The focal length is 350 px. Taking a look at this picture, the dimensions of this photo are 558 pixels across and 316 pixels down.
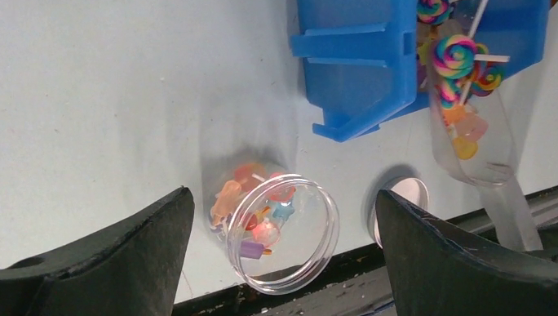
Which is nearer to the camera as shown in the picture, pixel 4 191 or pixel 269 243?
pixel 4 191

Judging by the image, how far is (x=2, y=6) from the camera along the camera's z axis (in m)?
0.182

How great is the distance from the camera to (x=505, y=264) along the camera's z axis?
7.0 cm

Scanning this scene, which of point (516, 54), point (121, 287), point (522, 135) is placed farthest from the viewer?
point (522, 135)

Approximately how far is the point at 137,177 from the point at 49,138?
0.056 metres

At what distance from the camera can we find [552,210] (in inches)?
24.36

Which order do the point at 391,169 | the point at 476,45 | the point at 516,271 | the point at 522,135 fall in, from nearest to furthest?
the point at 516,271 → the point at 476,45 → the point at 391,169 → the point at 522,135

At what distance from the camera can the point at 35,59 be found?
0.194 m

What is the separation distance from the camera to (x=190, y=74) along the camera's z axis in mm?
238

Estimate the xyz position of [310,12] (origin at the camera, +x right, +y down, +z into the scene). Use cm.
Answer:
(2.3, -10.5, 25.0)

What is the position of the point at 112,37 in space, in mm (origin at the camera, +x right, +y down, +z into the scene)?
(-99, -72, 210)

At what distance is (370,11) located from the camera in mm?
191

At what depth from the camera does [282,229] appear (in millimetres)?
311

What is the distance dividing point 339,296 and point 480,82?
25.3 centimetres

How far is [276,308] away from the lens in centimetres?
33.1

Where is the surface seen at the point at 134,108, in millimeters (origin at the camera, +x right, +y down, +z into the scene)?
(-93, -32, 226)

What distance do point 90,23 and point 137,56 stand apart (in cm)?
3.0

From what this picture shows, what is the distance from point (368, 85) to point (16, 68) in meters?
0.197

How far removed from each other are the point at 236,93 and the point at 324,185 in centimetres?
12.3

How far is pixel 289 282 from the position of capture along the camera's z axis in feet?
0.846

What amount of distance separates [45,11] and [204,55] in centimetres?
9.1

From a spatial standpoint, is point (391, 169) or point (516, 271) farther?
point (391, 169)
